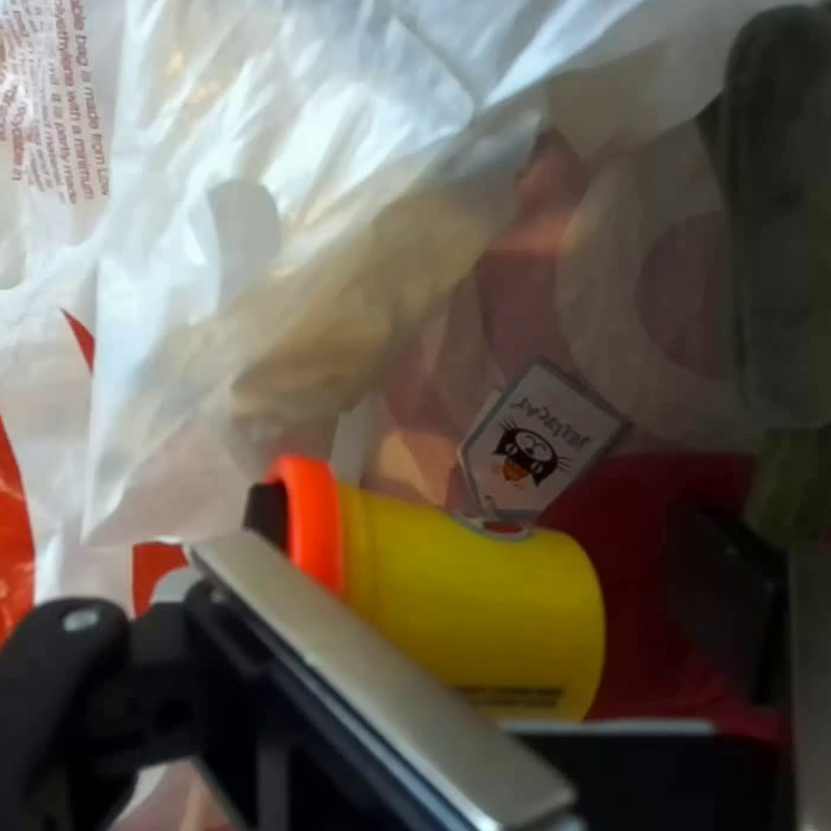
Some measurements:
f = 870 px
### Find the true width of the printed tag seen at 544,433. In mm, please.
33 mm

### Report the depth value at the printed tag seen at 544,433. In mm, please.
258 mm

